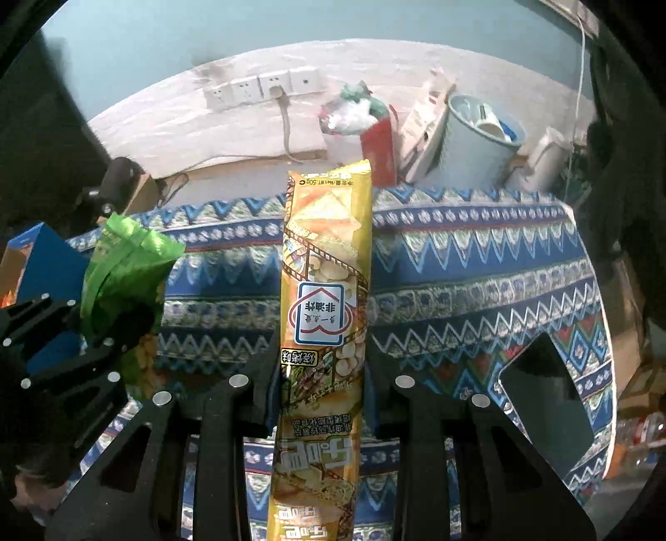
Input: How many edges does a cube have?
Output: A cube has 12 edges.
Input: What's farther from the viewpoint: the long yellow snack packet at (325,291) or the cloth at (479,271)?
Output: the cloth
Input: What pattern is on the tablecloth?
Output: Zigzags and decorative bands
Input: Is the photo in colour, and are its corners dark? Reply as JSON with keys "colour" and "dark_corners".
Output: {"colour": true, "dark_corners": true}
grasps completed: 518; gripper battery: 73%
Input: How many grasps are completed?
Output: 518 grasps
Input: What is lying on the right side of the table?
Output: It is a dark-screened smartphone.
